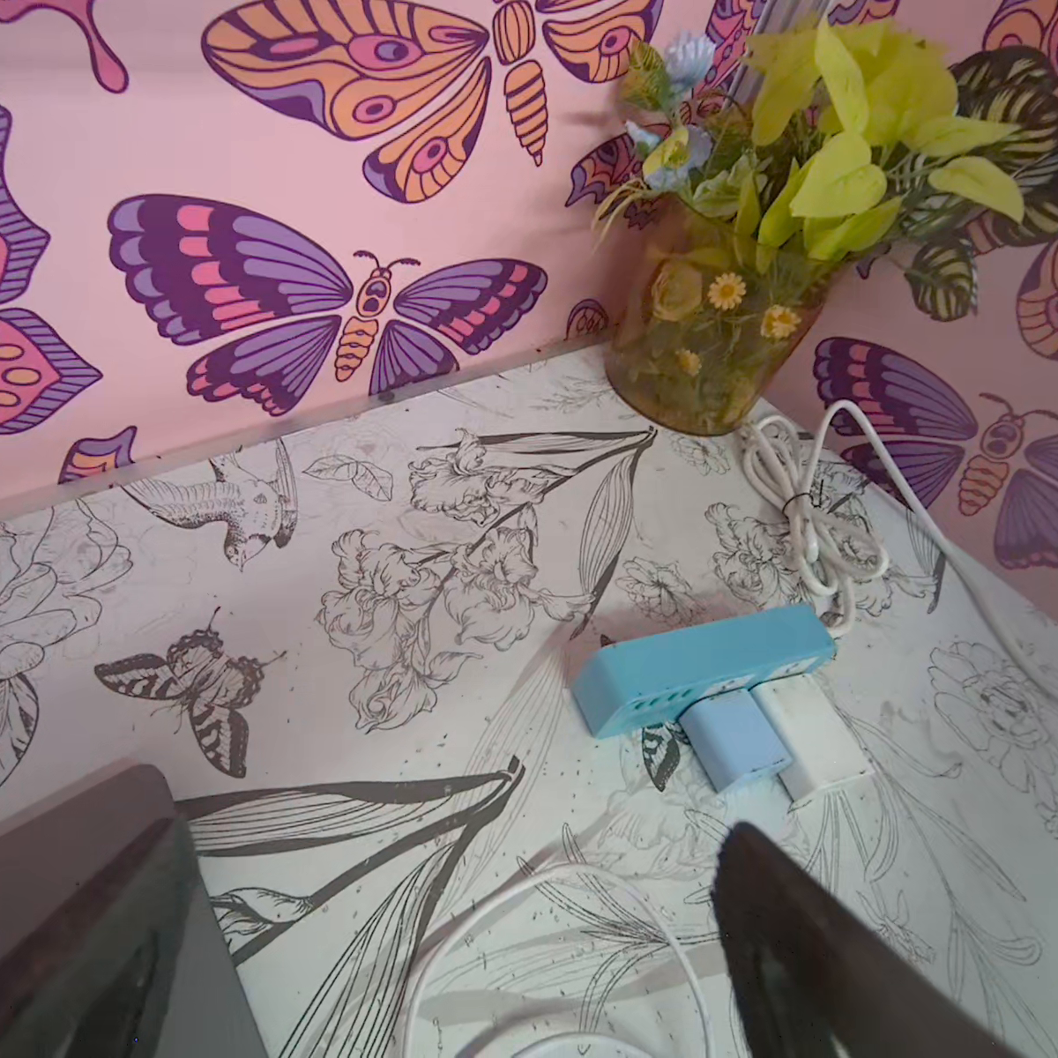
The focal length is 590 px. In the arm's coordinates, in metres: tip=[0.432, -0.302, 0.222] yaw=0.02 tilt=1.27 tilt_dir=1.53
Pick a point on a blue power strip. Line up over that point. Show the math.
Blue power strip: pixel (646, 677)
Where the gripper would land: (364, 1039)
Gap right in the picture ≈ 0.131 m
Gap up in the picture ≈ 0.136 m
Picture right, in the arm's axes = (cos(yaw), sin(yaw)) = (cos(0.02), sin(0.02)) = (1.000, 0.020)
Picture up, in the arm's axes = (-sin(yaw), cos(yaw)) = (-0.020, 1.000)
Move = gap right × picture right + gap up × picture up = 0.131 × (1.000, 0.020) + 0.136 × (-0.020, 1.000) = (0.128, 0.139) m
Target = tip + move = (0.432, -0.302) + (0.128, 0.139) = (0.560, -0.163) m
Distance to move = √(0.128² + 0.139²) = 0.189 m
Lined up before the move (within 0.02 m)? 0.189 ≥ 0.02, so no
